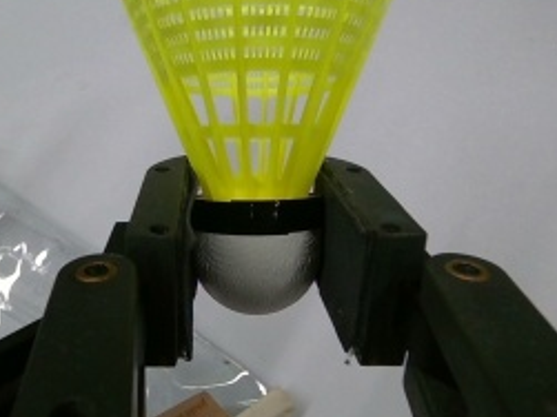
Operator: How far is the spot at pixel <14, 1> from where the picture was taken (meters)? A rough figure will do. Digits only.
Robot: 0.32
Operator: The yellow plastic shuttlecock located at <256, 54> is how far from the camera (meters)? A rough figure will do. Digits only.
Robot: 0.07
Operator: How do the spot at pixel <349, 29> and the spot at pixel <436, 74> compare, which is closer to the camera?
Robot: spot at pixel <349, 29>
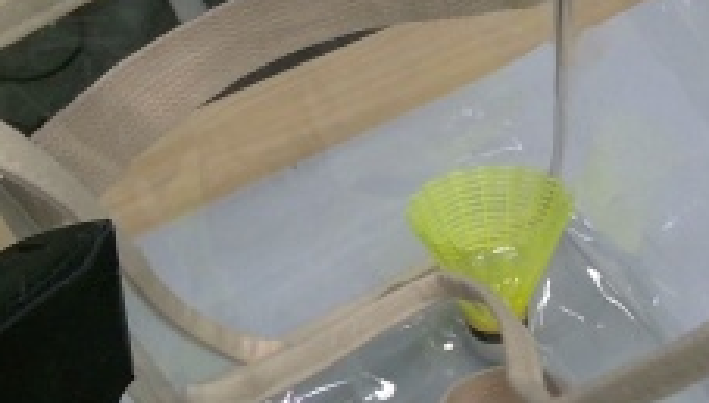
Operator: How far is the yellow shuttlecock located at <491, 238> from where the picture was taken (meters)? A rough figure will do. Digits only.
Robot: 0.27
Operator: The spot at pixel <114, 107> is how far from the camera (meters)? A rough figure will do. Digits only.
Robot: 0.21
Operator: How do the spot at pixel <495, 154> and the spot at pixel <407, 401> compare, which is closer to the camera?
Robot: spot at pixel <407, 401>
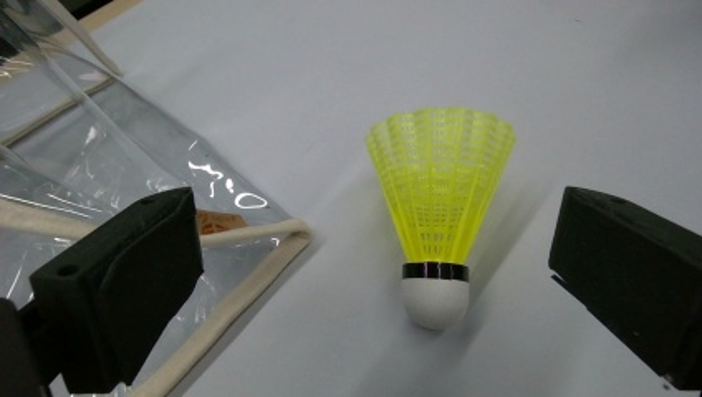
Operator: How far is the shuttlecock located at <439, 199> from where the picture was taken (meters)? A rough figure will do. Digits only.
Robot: 0.14
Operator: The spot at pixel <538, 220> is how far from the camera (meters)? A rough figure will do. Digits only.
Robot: 0.17
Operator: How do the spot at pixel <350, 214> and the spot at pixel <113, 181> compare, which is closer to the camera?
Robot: spot at pixel <350, 214>
